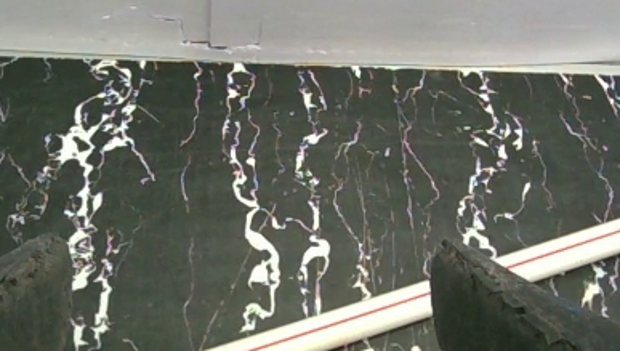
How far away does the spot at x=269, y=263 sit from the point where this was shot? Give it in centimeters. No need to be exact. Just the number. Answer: 52
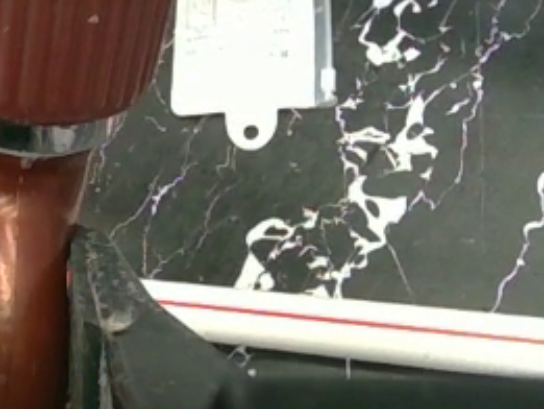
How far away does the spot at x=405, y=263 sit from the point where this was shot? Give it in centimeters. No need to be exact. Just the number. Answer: 43
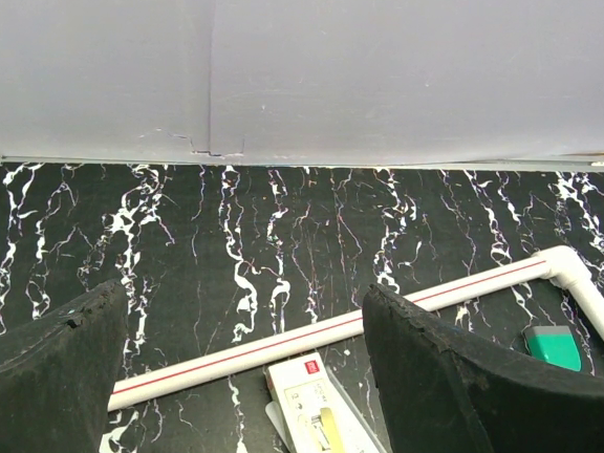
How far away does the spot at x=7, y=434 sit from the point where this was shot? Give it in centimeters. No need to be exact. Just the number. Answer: 7
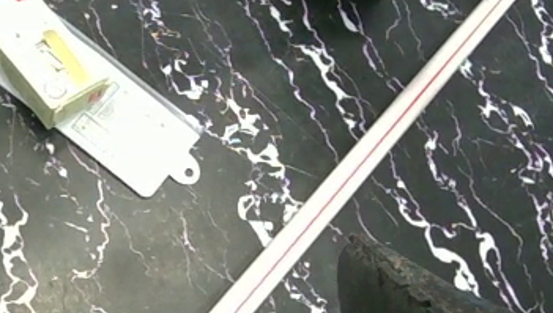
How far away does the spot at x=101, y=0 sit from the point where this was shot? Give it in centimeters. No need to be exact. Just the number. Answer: 58
